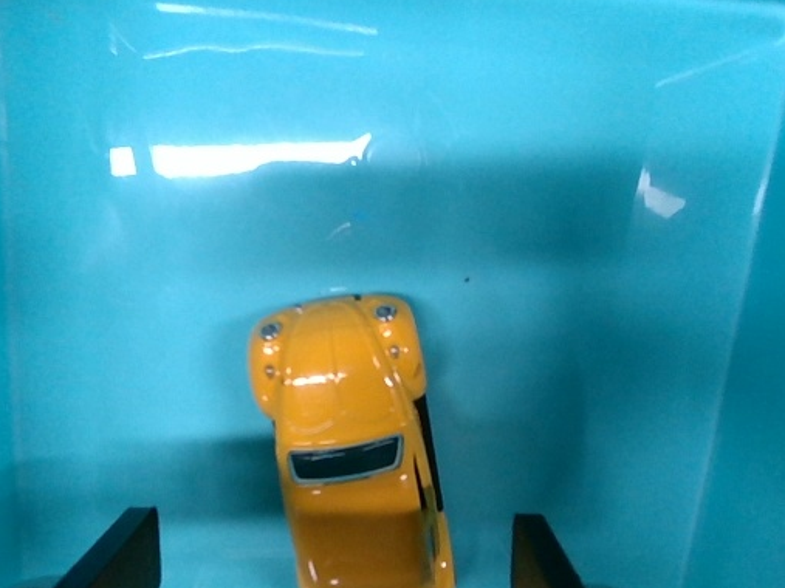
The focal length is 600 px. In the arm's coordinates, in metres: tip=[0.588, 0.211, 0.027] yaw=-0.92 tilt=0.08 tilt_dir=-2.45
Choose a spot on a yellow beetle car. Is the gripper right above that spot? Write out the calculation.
Yellow beetle car: pixel (336, 369)
Spot straight below the gripper: (337, 547)
Gap right in the image ≈ 0.002 m
Gap up in the image ≈ 0.050 m
Image right, in the arm's axes = (cos(yaw), sin(yaw)) = (cos(-0.92), sin(-0.92)) = (0.606, -0.796)
Image up, in the arm's axes = (-sin(yaw), cos(yaw)) = (0.796, 0.606)
Move = gap right × image right + gap up × image up = 0.002 × (0.606, -0.796) + 0.050 × (0.796, 0.606) = (0.041, 0.029) m
New position = tip + move = (0.588, 0.211) + (0.041, 0.029) = (0.629, 0.240) m
Length of the move = √(0.041² + 0.029²) = 0.050 m
Lined up (within 0.02 m)? 0.050 ≥ 0.02, so no
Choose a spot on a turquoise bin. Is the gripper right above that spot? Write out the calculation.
Turquoise bin: pixel (589, 147)
Spot straight below the gripper: (337, 547)
Gap right in the image ≈ 0.074 m
Gap up in the image ≈ 0.108 m
Image right, in the arm's axes = (cos(yaw), sin(yaw)) = (cos(-0.92), sin(-0.92)) = (0.606, -0.796)
Image up, in the arm's axes = (-sin(yaw), cos(yaw)) = (0.796, 0.606)
Move = gap right × image right + gap up × image up = 0.074 × (0.606, -0.796) + 0.108 × (0.796, 0.606) = (0.131, 0.007) m
New position = tip + move = (0.588, 0.211) + (0.131, 0.007) = (0.719, 0.218) m
Length of the move = √(0.131² + 0.007²) = 0.131 m
Lined up (within 0.02 m)? 0.131 ≥ 0.02, so no
